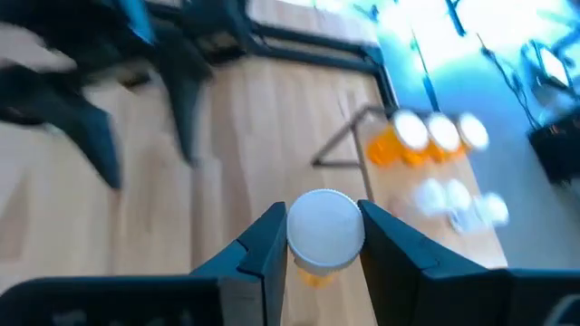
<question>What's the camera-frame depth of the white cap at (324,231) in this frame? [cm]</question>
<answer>Depth: 9.1 cm.</answer>
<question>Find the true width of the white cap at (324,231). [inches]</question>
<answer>Around 1.0 in across.</answer>
